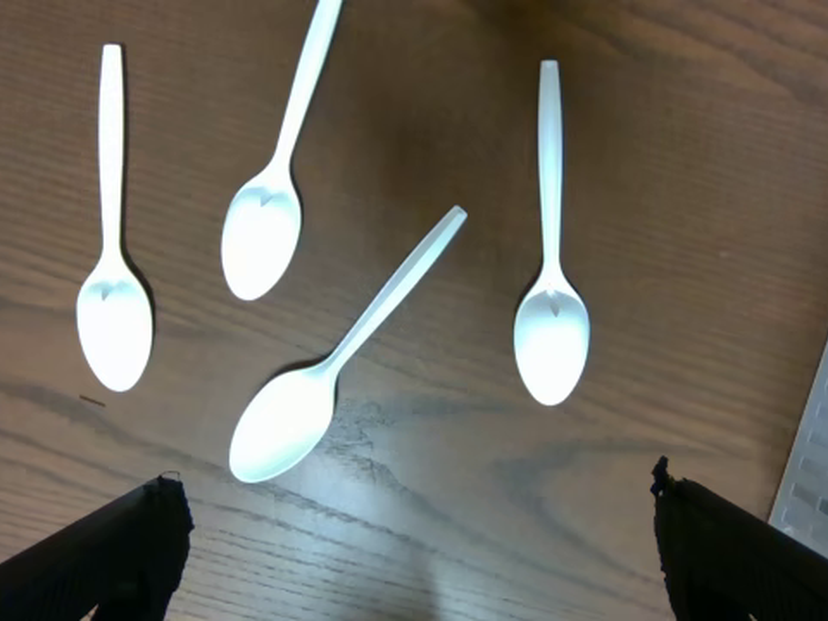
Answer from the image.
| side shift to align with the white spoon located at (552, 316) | 6.9 cm to the right |
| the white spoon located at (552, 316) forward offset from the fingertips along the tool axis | 17.9 cm |
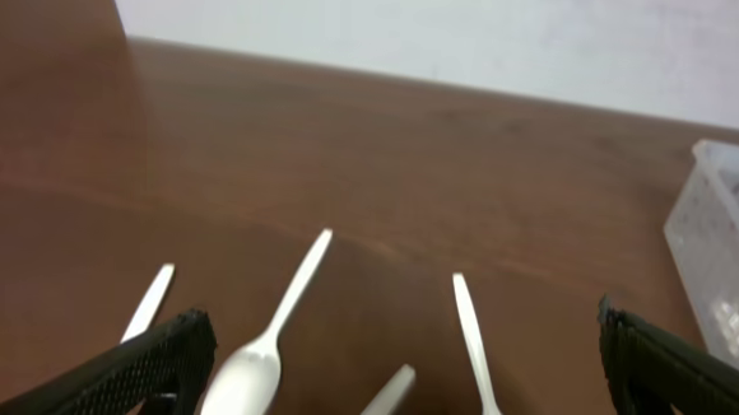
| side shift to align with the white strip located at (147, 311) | 16.8 cm to the left |
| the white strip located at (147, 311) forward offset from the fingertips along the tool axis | 13.6 cm |
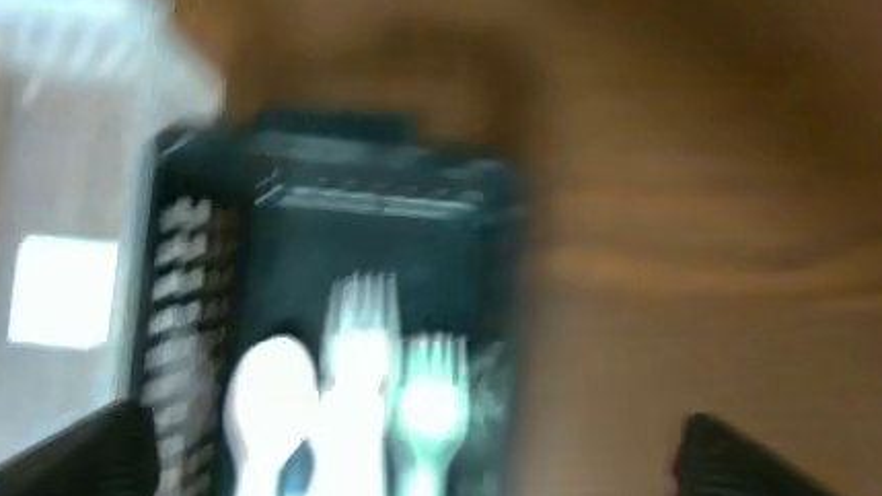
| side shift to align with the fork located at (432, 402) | 0.8 cm to the right |
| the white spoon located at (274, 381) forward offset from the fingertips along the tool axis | 15.5 cm |
